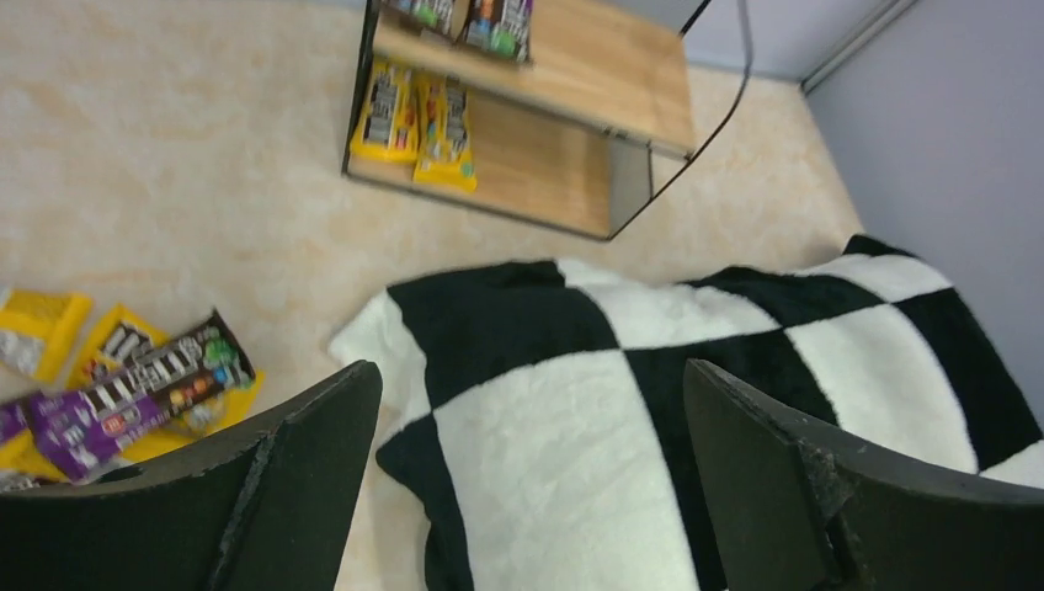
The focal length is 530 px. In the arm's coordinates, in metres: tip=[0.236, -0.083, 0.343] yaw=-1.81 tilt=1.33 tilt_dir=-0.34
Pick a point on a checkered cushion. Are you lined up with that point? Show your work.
Checkered cushion: at (531, 353)
Where the gripper would land if lowered vertically: (380, 482)
Offset right in the picture: about 0.077 m
Offset up in the picture: about 0.075 m
Picture right, in the arm's axes = (cos(yaw), sin(yaw)) = (cos(-1.81), sin(-1.81)) = (-0.237, -0.972)
Picture up, in the arm's axes = (-sin(yaw), cos(yaw)) = (0.972, -0.237)
Move = offset right * picture right + offset up * picture up = 0.077 * (-0.237, -0.972) + 0.075 * (0.972, -0.237) = (0.055, -0.093) m
Goal = tip + move = (0.236, -0.083) + (0.055, -0.093) = (0.291, -0.176) m
Distance to move = sqrt(0.055^2 + (-0.093)^2) = 0.108 m
Lined up (within 0.02 m)? 0.108 >= 0.02, so no
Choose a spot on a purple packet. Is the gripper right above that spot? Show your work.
Purple packet: at (197, 366)
Where the gripper would land if lowered vertically: (380, 482)
Offset right in the picture: about -0.142 m
Offset up in the picture: about 0.068 m
Picture right, in the arm's axes = (cos(yaw), sin(yaw)) = (cos(-1.81), sin(-1.81)) = (-0.237, -0.972)
Picture up, in the arm's axes = (-sin(yaw), cos(yaw)) = (0.972, -0.237)
Move = offset right * picture right + offset up * picture up = -0.142 * (-0.237, -0.972) + 0.068 * (0.972, -0.237) = (0.100, 0.122) m
Goal = tip + move = (0.236, -0.083) + (0.100, 0.122) = (0.336, 0.039) m
Distance to move = sqrt(0.100^2 + 0.122^2) = 0.158 m
Lined up (within 0.02 m)? 0.158 >= 0.02, so no
